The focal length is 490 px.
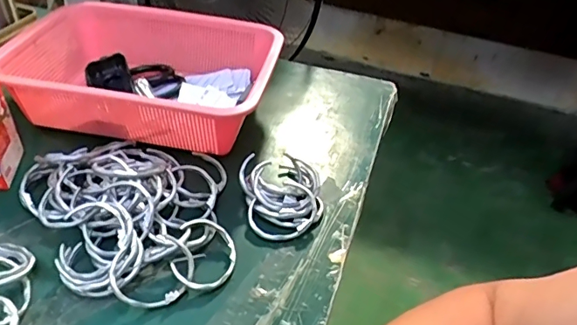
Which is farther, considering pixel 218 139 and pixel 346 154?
pixel 346 154

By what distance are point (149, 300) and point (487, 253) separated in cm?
133.3

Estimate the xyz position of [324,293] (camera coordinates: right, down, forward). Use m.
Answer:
(0.030, 0.112, 0.412)

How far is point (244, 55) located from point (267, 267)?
1.050 ft

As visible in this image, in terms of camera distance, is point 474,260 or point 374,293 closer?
point 374,293

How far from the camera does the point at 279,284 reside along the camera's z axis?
416mm

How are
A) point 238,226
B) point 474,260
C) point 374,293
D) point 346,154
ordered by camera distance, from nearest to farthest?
1. point 238,226
2. point 346,154
3. point 374,293
4. point 474,260

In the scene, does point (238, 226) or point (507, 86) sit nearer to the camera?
point (238, 226)

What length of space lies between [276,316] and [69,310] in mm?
165

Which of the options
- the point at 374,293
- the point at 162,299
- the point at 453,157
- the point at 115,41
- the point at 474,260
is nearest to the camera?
the point at 162,299

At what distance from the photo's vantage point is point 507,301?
0.302 meters

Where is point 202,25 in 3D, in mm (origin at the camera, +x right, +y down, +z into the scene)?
(-115, -181, 645)

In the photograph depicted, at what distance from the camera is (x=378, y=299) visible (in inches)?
50.83

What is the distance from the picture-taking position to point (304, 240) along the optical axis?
1.491 ft

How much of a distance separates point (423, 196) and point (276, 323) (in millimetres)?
1290

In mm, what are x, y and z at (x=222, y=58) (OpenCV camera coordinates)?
(-90, -141, 661)

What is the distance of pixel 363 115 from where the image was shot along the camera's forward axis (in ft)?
2.066

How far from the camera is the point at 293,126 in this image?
60.2cm

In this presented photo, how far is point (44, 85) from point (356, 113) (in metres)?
0.368

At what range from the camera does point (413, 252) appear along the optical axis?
1530 millimetres

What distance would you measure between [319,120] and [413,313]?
0.332 metres

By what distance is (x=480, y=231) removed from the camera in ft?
5.078

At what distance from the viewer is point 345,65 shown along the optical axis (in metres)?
2.296
